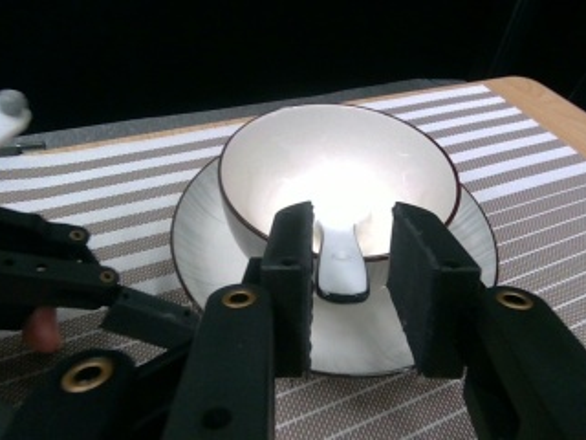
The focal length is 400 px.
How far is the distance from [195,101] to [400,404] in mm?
1247

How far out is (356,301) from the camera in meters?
0.106

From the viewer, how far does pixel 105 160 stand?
30.4cm

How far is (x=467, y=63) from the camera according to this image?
1478 mm

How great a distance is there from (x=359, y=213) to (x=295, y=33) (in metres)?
1.143

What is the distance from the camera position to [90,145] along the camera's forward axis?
31.7cm

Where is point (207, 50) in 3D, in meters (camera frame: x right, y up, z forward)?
(-0.247, 0.496, 1.172)

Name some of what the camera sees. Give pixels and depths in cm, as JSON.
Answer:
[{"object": "white spoon", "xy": [341, 266], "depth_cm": 13.1}]

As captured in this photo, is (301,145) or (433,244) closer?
(433,244)

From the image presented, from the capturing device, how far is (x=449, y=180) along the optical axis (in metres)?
0.188

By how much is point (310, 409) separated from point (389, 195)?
0.387 feet

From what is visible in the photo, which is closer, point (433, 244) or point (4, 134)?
point (433, 244)

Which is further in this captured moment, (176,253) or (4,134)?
(176,253)

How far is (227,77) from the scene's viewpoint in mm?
1256

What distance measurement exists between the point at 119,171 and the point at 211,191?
0.091 metres

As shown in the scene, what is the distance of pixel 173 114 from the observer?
1294 millimetres

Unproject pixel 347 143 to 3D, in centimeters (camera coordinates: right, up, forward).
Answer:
(3.2, 4.5, 23.5)

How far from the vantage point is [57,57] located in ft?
3.514
